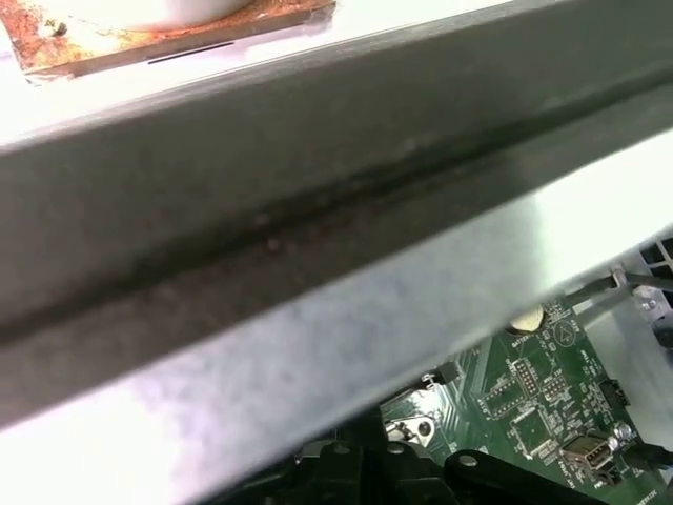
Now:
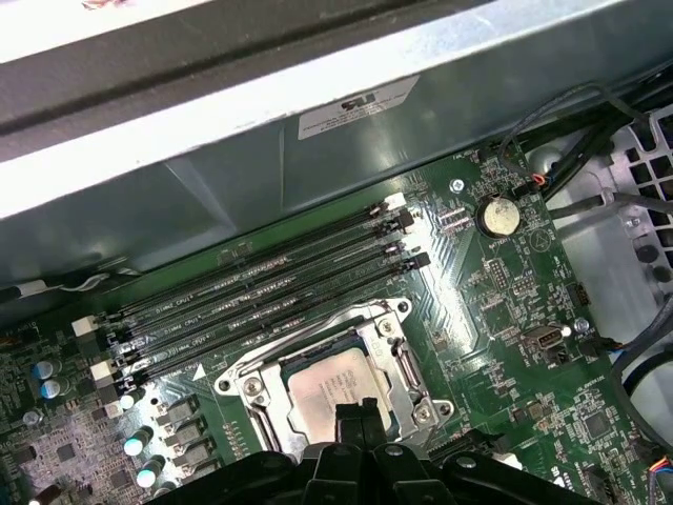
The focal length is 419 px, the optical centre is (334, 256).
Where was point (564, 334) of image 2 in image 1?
[612, 447]
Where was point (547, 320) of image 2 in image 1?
[585, 427]
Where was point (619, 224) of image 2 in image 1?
[635, 307]
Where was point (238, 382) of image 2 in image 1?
out of view
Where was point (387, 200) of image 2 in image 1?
hidden
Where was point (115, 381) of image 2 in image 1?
out of view
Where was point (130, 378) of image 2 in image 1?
out of view
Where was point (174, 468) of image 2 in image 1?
out of view
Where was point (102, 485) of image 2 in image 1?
out of view
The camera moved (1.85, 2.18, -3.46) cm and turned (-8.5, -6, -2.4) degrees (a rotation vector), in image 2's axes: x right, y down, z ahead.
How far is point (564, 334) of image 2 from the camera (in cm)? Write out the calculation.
Match in image 1: (612, 447)
Lens distortion: small
With the camera's turn undone = (612, 447) rotated by (8.5, 6, 2.4) degrees = (654, 400)
Parallax in x = 654 − 564 = 90 px
Pixels from centre = 654 − 334 = 320 px
Depth = (focal length × move right − pixels from centre × move ahead) / parallax = (419 × 1.85 − 320 × (-3.46)) / 90 = (775.15 − (-1107.2)) / 90 = 1882.35 / 90 = 20.9 cm
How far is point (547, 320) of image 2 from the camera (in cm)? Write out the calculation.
Match in image 1: (585, 427)
Lens distortion: small
With the camera's turn undone = (585, 427) rotated by (8.5, 6, 2.4) degrees = (627, 378)
Parallax in x = 627 − 547 = 80 px
Pixels from centre = 627 − 334 = 293 px
Depth = (focal length × move right − pixels from centre × move ahead) / parallax = (419 × 1.85 − 293 × (-3.46)) / 80 = (775.15 − (-1013.78)) / 80 = 1788.93 / 80 = 22.4 cm
